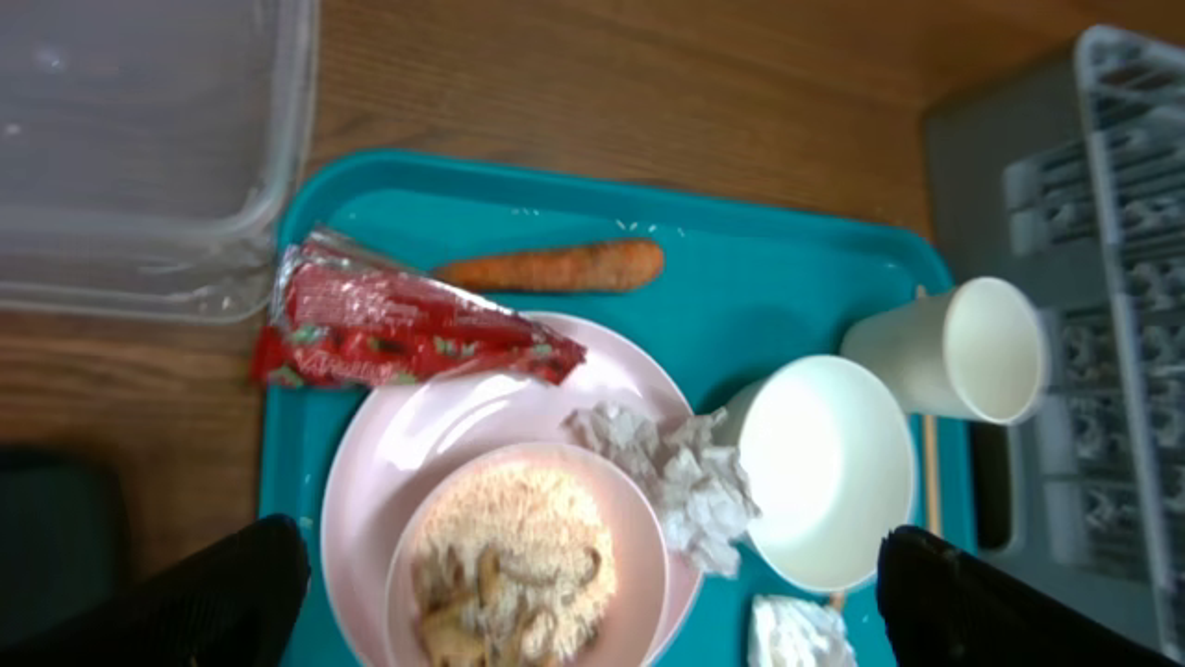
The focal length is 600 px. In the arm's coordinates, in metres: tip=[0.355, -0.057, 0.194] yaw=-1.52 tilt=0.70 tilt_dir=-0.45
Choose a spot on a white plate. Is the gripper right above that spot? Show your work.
White plate: at (361, 510)
Going straight down, the gripper lands at: (429, 464)
Offset right in the image ≈ -0.028 m
Offset up in the image ≈ -0.020 m
Image right, in the arm's axes = (cos(yaw), sin(yaw)) = (cos(-1.52), sin(-1.52)) = (0.051, -0.999)
Image up, in the arm's axes = (-sin(yaw), cos(yaw)) = (0.999, 0.051)
Move = offset right × image right + offset up × image up = -0.028 × (0.051, -0.999) + (-0.020) × (0.999, 0.051) = (-0.021, 0.027) m
New position = tip + move = (0.355, -0.057) + (-0.021, 0.027) = (0.334, -0.030) m
Length of the move = √((-0.021)² + 0.027²) = 0.034 m
Lined up (within 0.02 m)? 0.034 ≥ 0.02, so no
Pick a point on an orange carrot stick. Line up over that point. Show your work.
Orange carrot stick: at (552, 269)
Going straight down, the gripper lands at: (429, 464)
Offset right in the image ≈ 0.051 m
Offset up in the image ≈ 0.093 m
Image right, in the arm's axes = (cos(yaw), sin(yaw)) = (cos(-1.52), sin(-1.52)) = (0.051, -0.999)
Image up, in the arm's axes = (-sin(yaw), cos(yaw)) = (0.999, 0.051)
Move = offset right × image right + offset up × image up = 0.051 × (0.051, -0.999) + 0.093 × (0.999, 0.051) = (0.096, -0.046) m
New position = tip + move = (0.355, -0.057) + (0.096, -0.046) = (0.451, -0.103) m
Length of the move = √(0.096² + (-0.046)²) = 0.106 m
Already lined up (within 0.02 m)? 0.106 ≥ 0.02, so no
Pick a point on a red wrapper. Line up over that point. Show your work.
Red wrapper: at (410, 332)
Going straight down, the gripper lands at: (429, 464)
Offset right in the image ≈ -0.014 m
Offset up in the image ≈ 0.055 m
Image right, in the arm's axes = (cos(yaw), sin(yaw)) = (cos(-1.52), sin(-1.52)) = (0.051, -0.999)
Image up, in the arm's axes = (-sin(yaw), cos(yaw)) = (0.999, 0.051)
Move = offset right × image right + offset up × image up = -0.014 × (0.051, -0.999) + 0.055 × (0.999, 0.051) = (0.054, 0.017) m
New position = tip + move = (0.355, -0.057) + (0.054, 0.017) = (0.409, -0.040) m
Length of the move = √(0.054² + 0.017²) = 0.057 m
Already lined up (within 0.02 m)? 0.057 ≥ 0.02, so no
